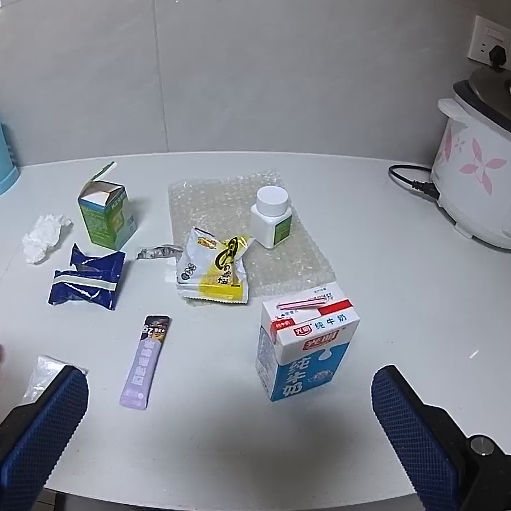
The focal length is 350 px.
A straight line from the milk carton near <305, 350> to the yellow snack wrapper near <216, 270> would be 0.166 meters long.
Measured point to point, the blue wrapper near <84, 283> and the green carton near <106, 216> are 0.084 meters apart.
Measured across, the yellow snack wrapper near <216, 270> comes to 0.077 meters.
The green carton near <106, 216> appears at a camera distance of 0.397 meters.
